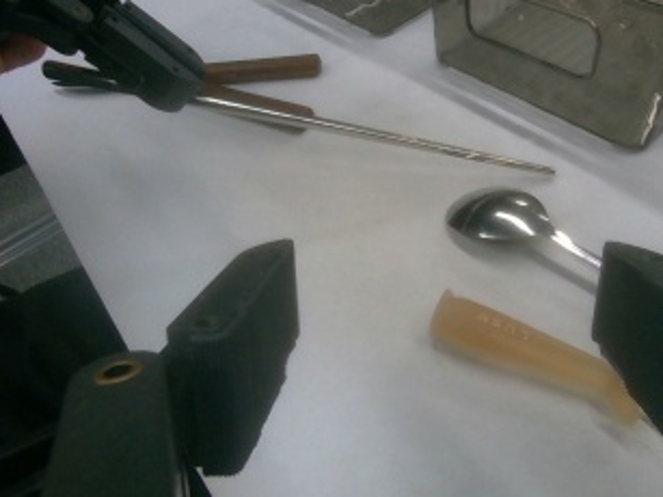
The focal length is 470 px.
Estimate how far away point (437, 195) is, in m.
0.243
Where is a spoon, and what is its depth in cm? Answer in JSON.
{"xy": [497, 215], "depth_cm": 22.1}
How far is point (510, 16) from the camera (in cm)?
24.9
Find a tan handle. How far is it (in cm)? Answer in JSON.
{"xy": [471, 329], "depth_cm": 17.8}
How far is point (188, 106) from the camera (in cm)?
31.7
